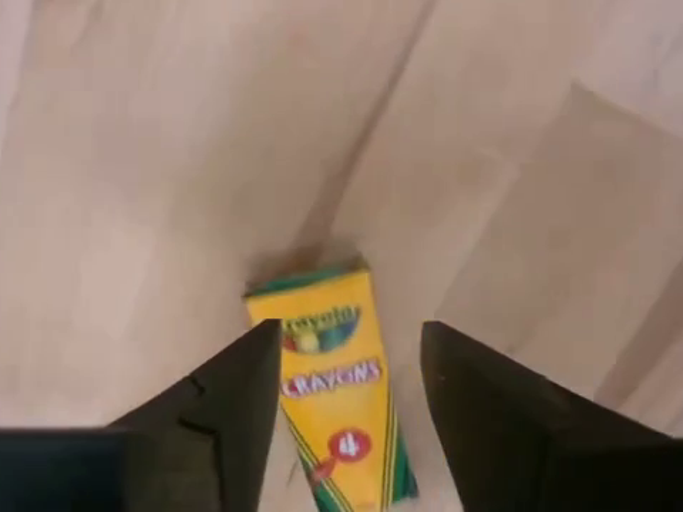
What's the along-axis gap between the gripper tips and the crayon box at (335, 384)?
Depth-wise, along the approach, the crayon box at (335, 384) lies in front of the fingers by 2.4 centimeters.
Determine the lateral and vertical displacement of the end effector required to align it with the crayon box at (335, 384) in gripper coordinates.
Aligning the claw with the crayon box at (335, 384) in the gripper frame takes 0.5 centimeters to the left and 3.1 centimeters down.
